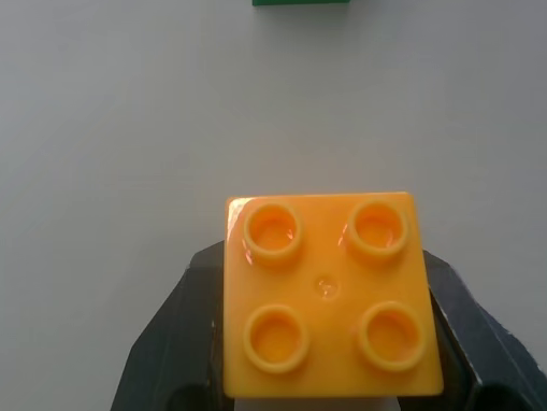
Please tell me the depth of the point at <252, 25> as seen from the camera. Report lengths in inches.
Looks like 5.6 inches.

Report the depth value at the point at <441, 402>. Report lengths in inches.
2.6 inches or so.

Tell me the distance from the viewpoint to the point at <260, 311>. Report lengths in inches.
I'd estimate 2.6 inches.

